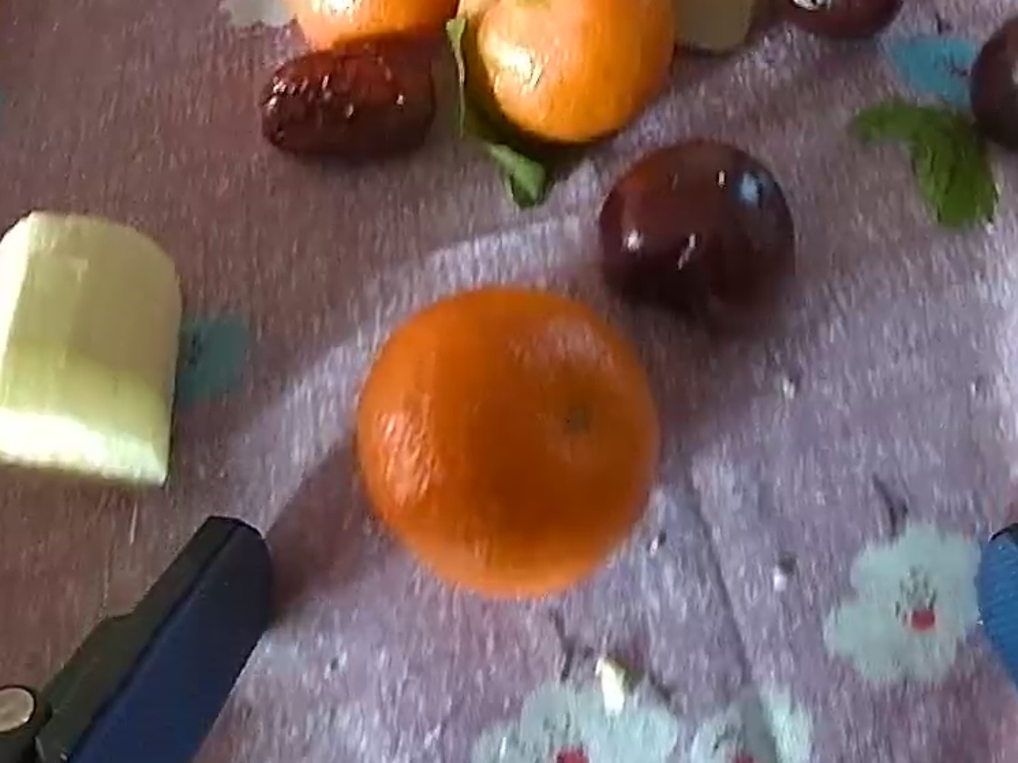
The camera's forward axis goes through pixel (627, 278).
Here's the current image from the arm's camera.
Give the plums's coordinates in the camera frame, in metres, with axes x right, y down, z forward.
(0.009, -0.008, 0.114)
